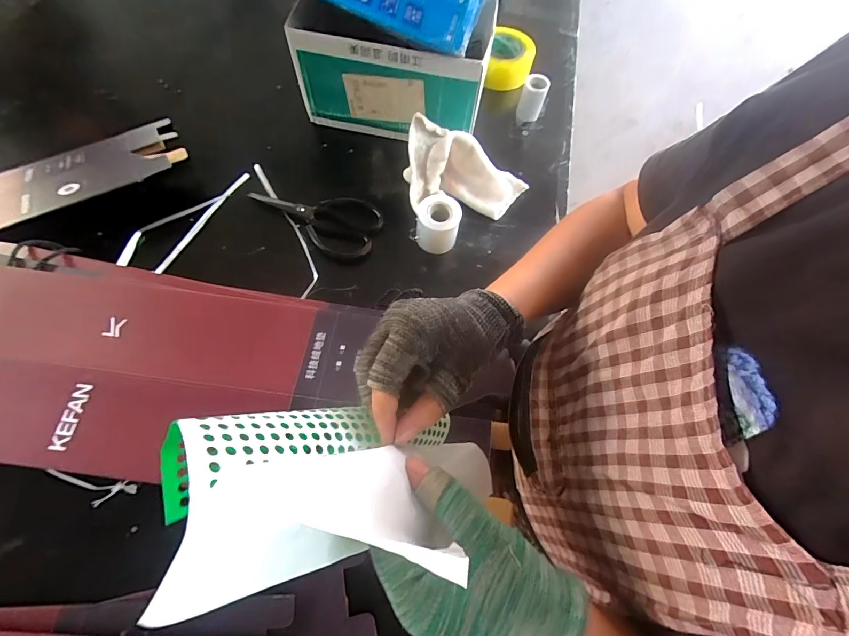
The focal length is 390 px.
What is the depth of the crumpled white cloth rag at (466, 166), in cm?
62.7
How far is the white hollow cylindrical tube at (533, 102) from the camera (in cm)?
72.7
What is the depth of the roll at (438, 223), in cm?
59.7
